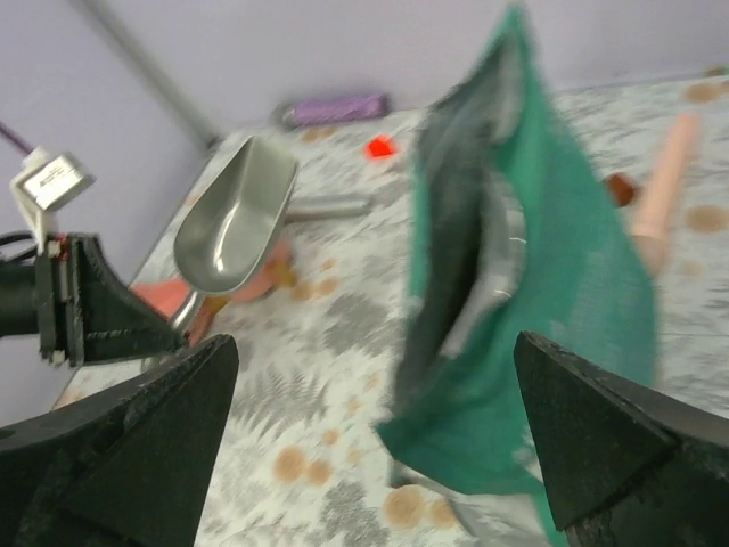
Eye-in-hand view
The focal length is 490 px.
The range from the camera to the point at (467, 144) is 8.1 inches.
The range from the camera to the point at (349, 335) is 24.6 inches.
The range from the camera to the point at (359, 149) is 32.7 inches.
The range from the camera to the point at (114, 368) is 30.6 inches.
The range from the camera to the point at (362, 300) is 25.5 inches.
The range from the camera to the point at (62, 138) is 33.9 inches.
